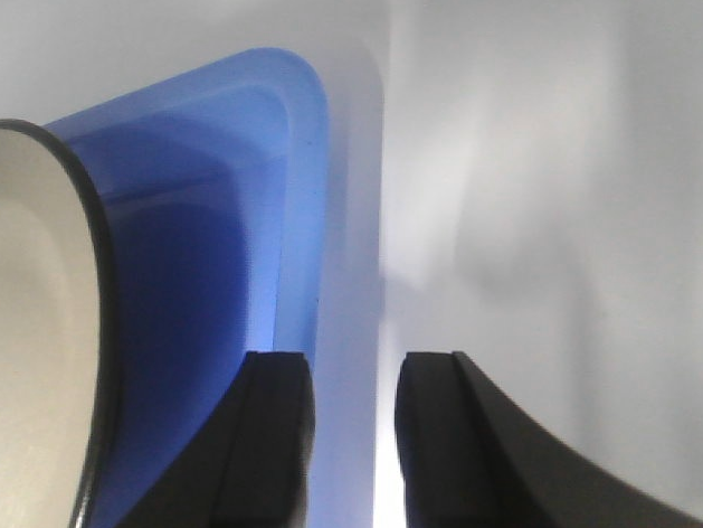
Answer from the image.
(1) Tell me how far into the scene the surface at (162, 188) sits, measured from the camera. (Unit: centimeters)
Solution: 23 centimeters.
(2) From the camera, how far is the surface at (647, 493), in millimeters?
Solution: 132 millimeters.
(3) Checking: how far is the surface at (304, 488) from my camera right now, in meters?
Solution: 0.09 meters.
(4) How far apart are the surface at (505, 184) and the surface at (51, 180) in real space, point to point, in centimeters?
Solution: 15 centimeters.
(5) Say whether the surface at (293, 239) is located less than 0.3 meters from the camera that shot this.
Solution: Yes.
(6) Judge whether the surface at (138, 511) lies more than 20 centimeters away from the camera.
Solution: No.
